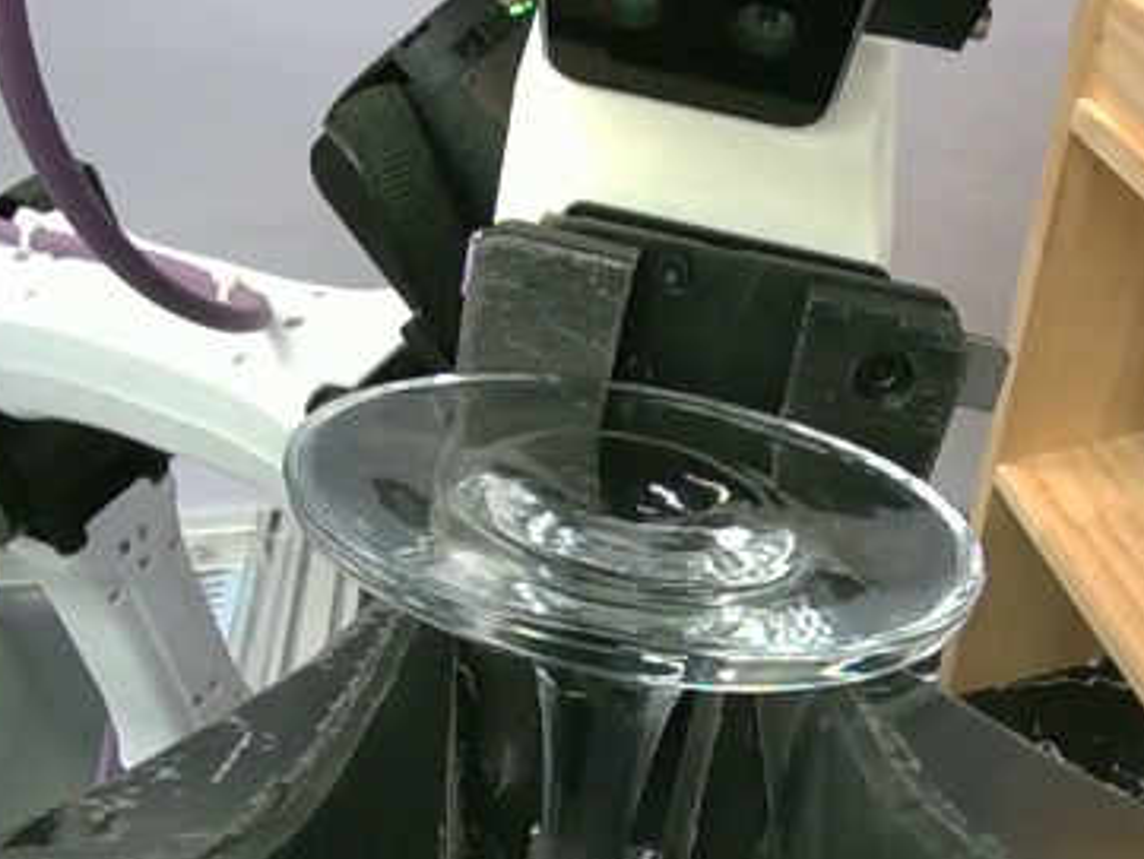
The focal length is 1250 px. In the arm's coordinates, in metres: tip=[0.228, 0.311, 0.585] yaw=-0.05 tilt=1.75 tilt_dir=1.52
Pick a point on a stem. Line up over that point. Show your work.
Stem: pixel (600, 727)
Spot straight below the gripper: (609, 602)
Error right in the picture ~ -0.001 m
Error up in the picture ~ -0.018 m
Picture right, in the arm's axes = (cos(yaw), sin(yaw)) = (cos(-0.05), sin(-0.05)) = (0.999, -0.050)
Picture up, in the arm's axes = (-sin(yaw), cos(yaw)) = (0.050, 0.999)
Move = error right * picture right + error up * picture up = -0.001 * (0.999, -0.050) + (-0.018) * (0.050, 0.999) = (-0.002, -0.018) m
Goal = tip + move = (0.228, 0.311) + (-0.002, -0.018) = (0.226, 0.293) m
Length of the move = sqrt((-0.002)**2 + (-0.018)**2) = 0.018 m
Lined up to begin with (within 0.02 m)? 0.018 < 0.02, so yes
